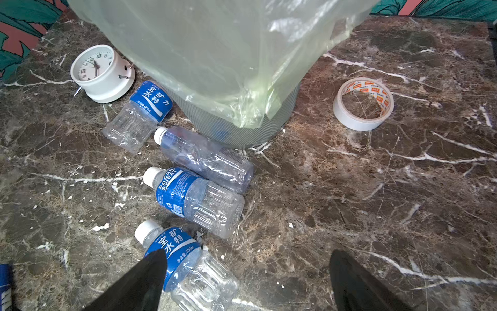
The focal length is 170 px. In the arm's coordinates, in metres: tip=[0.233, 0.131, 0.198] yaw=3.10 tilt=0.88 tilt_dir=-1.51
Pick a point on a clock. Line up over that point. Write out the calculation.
Clock: at (105, 76)
Spot straight below the gripper: (259, 247)
Error right in the image ≈ -0.301 m
Error up in the image ≈ 0.301 m
Image right, in the arm's axes = (cos(yaw), sin(yaw)) = (cos(3.10), sin(3.10)) = (-0.999, 0.042)
Image up, in the arm's axes = (-sin(yaw), cos(yaw)) = (-0.042, -0.999)
Move = error right · image right + error up · image up = -0.301 · (-0.999, 0.042) + 0.301 · (-0.042, -0.999) = (0.288, -0.313) m
Target = tip + move = (0.233, 0.131) + (0.288, -0.313) = (0.521, -0.182) m
Length of the move = √(0.288² + (-0.313)²) = 0.425 m
Already lined up (within 0.02 m)? 0.425 ≥ 0.02, so no
